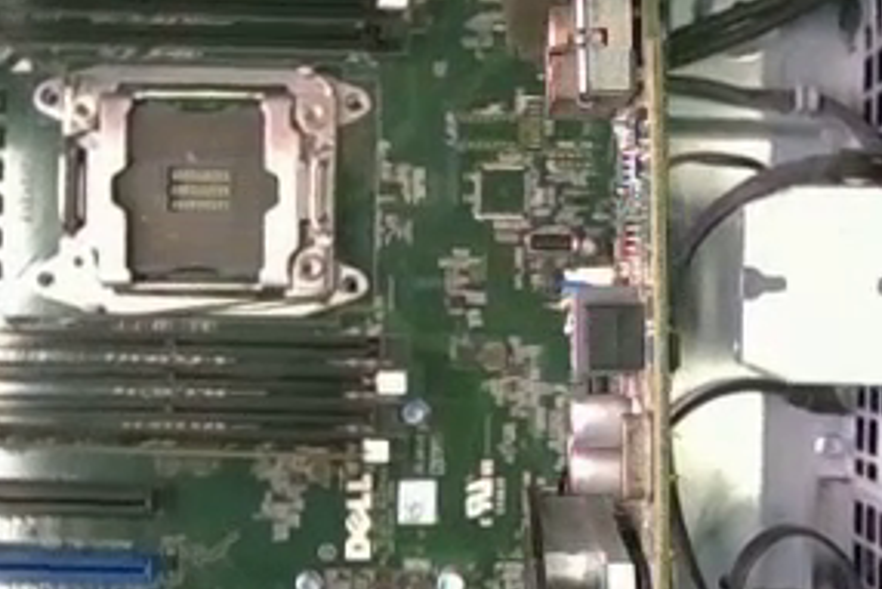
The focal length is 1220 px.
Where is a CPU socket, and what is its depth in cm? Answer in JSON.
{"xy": [195, 164], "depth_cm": 37.1}
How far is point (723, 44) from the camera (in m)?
0.387
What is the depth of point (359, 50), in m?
0.372
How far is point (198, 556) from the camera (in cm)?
37.4
